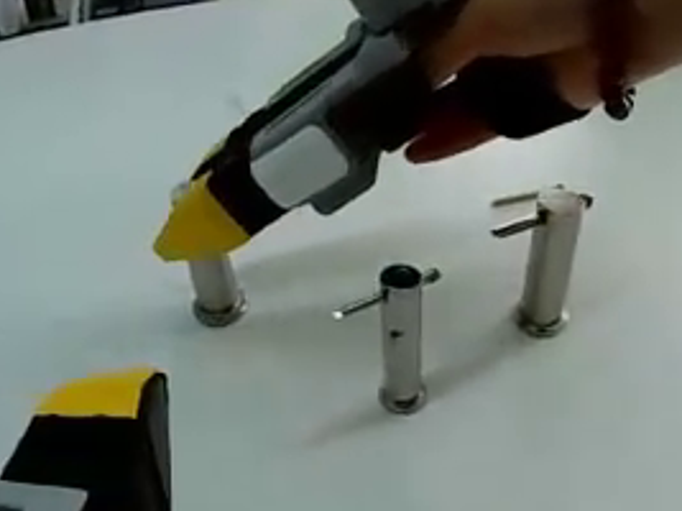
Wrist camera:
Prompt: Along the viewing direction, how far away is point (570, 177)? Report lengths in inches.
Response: Depth: 13.4 in.

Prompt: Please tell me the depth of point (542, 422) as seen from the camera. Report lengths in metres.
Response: It's about 0.191 m away.

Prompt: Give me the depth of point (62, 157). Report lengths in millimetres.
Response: Estimated at 398 mm.

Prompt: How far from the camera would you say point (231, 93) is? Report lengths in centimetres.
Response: Maybe 49.8 cm.

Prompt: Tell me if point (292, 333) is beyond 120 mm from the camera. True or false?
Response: True.

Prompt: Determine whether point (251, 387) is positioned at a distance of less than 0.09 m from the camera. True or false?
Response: False.

